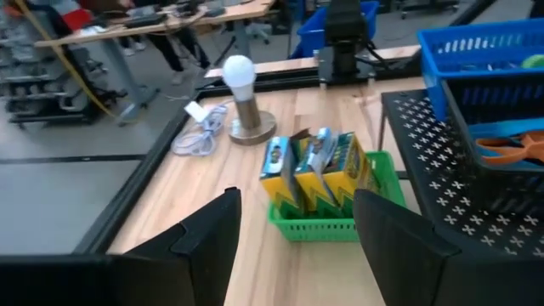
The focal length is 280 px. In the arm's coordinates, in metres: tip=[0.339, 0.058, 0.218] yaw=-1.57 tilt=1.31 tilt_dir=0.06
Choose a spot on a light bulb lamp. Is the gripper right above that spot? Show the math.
Light bulb lamp: at (240, 101)
Where the gripper would land: below the picture
Error right in the picture ≈ -0.099 m
Error up in the picture ≈ 0.387 m
Picture right, in the arm's axes = (cos(yaw), sin(yaw)) = (cos(-1.57), sin(-1.57)) = (0.001, -1.000)
Picture up, in the arm's axes = (-sin(yaw), cos(yaw)) = (1.000, 0.001)
Move = error right × picture right + error up × picture up = -0.099 × (0.001, -1.000) + 0.387 × (1.000, 0.001) = (0.387, 0.099) m
Goal = tip + move = (0.339, 0.058) + (0.387, 0.099) = (0.726, 0.157) m
Distance to move = √(0.387² + 0.099²) = 0.399 m
Lined up (within 0.02 m)? 0.399 ≥ 0.02, so no
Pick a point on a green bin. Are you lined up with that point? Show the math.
Green bin: at (327, 223)
Where the gripper would land: below the picture
Error right in the picture ≈ 0.013 m
Error up in the picture ≈ 0.127 m
Picture right, in the arm's axes = (cos(yaw), sin(yaw)) = (cos(-1.57), sin(-1.57)) = (0.001, -1.000)
Picture up, in the arm's axes = (-sin(yaw), cos(yaw)) = (1.000, 0.001)
Move = error right × picture right + error up × picture up = 0.013 × (0.001, -1.000) + 0.127 × (1.000, 0.001) = (0.127, -0.013) m
Goal = tip + move = (0.339, 0.058) + (0.127, -0.013) = (0.466, 0.045) m
Distance to move = √(0.127² + (-0.013)²) = 0.128 m
Lined up (within 0.02 m)? 0.128 ≥ 0.02, so no
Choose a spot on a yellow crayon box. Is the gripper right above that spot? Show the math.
Yellow crayon box: at (335, 166)
Where the gripper would land: below the picture
Error right in the picture ≈ 0.032 m
Error up in the picture ≈ 0.163 m
Picture right, in the arm's axes = (cos(yaw), sin(yaw)) = (cos(-1.57), sin(-1.57)) = (0.001, -1.000)
Picture up, in the arm's axes = (-sin(yaw), cos(yaw)) = (1.000, 0.001)
Move = error right × picture right + error up × picture up = 0.032 × (0.001, -1.000) + 0.163 × (1.000, 0.001) = (0.163, -0.032) m
Goal = tip + move = (0.339, 0.058) + (0.163, -0.032) = (0.502, 0.026) m
Distance to move = √(0.163² + (-0.032)²) = 0.166 m
Lined up (within 0.02 m)? 0.166 ≥ 0.02, so no
